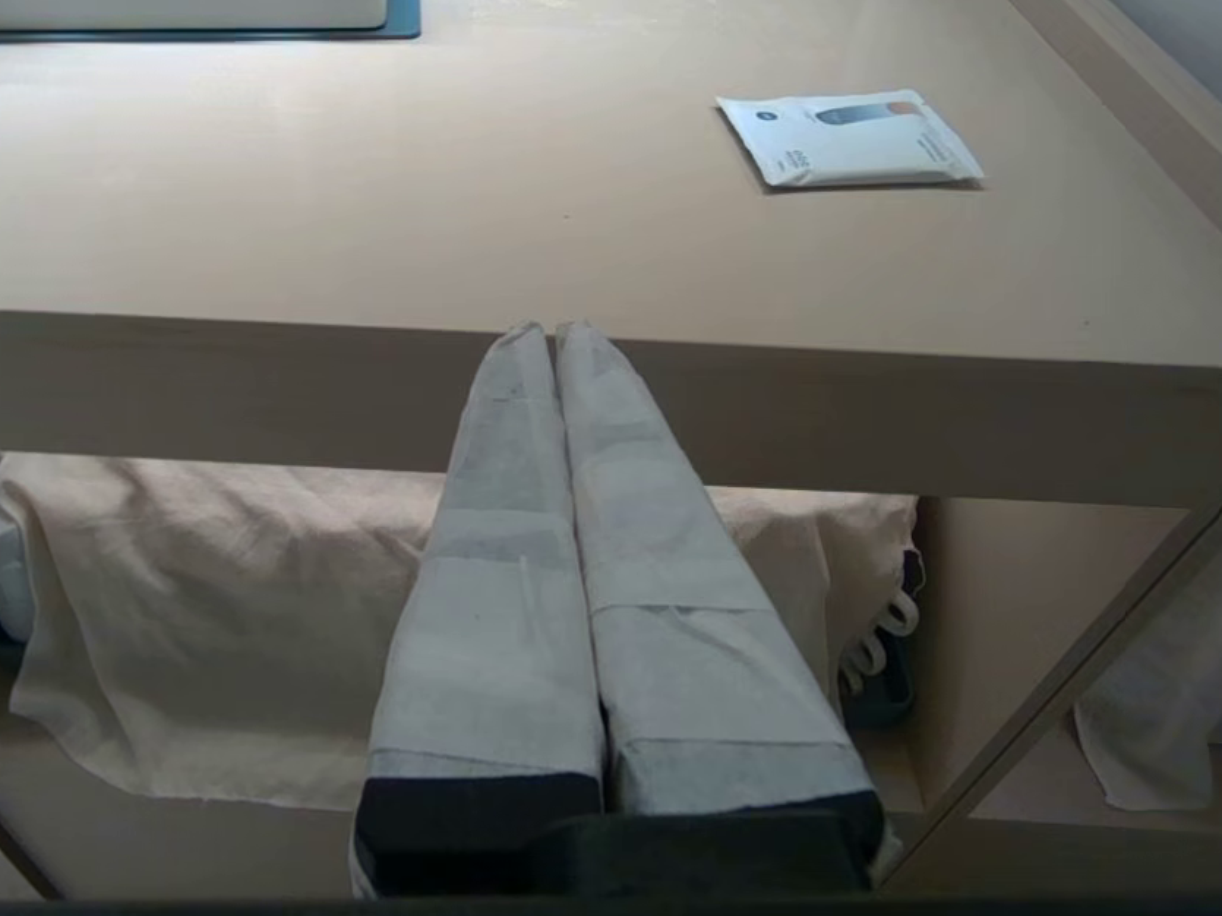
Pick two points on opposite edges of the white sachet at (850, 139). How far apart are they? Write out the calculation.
True span ≈ 12.0 cm
Edge pixels: (746, 144), (956, 134)
Span in pixels = √((956 − 746)² + (144 − 134)²) = 210 px
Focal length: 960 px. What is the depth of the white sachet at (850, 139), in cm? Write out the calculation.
Depth = focal length × true span ÷ span in pixels = 960 × 12.0 ÷ 210 = 54.9 cm
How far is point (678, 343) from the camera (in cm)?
41.4
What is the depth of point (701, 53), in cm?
62.1
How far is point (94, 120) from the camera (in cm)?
54.3
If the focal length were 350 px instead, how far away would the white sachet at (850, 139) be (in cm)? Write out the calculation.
Depth = focal length × true span ÷ span in pixels = 350 × 12.0 ÷ 210 = 20.0 cm
